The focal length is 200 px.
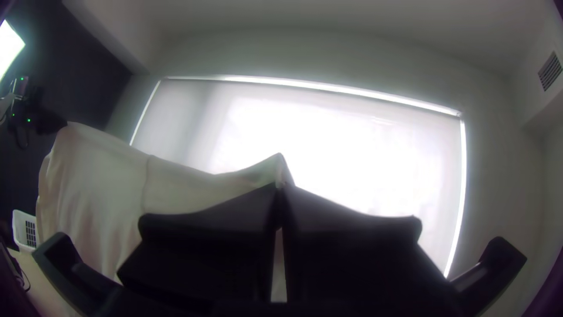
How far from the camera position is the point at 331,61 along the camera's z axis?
928 millimetres

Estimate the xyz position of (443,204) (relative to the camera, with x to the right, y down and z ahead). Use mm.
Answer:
(709, 308, 633)

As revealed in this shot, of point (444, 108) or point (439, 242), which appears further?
point (444, 108)

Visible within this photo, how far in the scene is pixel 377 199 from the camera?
0.70m

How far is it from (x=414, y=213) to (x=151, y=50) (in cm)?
192.4

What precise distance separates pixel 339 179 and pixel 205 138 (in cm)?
61.9

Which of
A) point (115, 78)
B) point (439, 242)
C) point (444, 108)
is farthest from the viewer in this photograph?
point (115, 78)

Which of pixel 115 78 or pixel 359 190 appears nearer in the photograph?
pixel 359 190

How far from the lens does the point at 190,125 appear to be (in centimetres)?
93.5

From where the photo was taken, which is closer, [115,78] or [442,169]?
[442,169]

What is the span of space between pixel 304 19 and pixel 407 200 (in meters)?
1.01

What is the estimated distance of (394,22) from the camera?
810 millimetres

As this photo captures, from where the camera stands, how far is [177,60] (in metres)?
1.15

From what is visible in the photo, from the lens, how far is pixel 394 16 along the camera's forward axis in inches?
30.67

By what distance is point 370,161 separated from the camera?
2.484 ft

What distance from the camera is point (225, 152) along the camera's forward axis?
0.85 meters

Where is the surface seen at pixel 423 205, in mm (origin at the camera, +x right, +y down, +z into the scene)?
(591, 296, 656)

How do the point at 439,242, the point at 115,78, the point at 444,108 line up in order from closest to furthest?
1. the point at 439,242
2. the point at 444,108
3. the point at 115,78

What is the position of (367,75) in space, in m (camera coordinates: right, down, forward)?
(0.405, -0.281, 0.870)

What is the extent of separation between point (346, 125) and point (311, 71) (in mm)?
311

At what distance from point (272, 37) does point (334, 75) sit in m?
0.43

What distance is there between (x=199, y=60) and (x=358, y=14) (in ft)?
3.10

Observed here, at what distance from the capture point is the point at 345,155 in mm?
779
